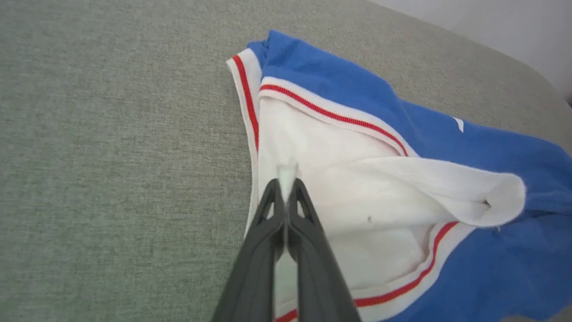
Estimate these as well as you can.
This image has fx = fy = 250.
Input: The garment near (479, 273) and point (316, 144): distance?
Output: About 14.0 cm
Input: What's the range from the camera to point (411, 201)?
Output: About 14.8 cm
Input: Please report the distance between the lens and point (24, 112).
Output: About 12.7 cm
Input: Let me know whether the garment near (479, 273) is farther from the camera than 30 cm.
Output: Nope
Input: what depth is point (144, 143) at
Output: About 13.6 cm
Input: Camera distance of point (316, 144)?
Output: About 15.4 cm
